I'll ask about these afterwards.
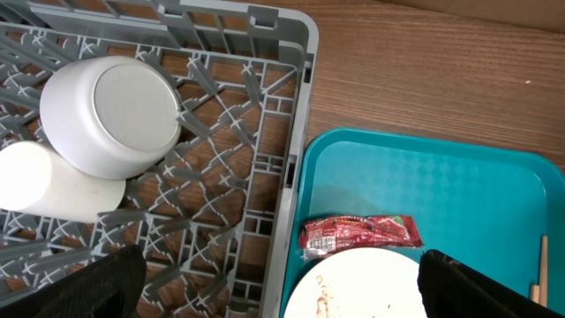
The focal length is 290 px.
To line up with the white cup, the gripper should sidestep left.
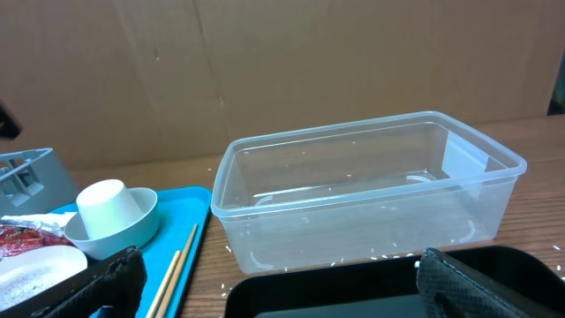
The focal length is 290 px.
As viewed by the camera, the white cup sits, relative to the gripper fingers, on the left.
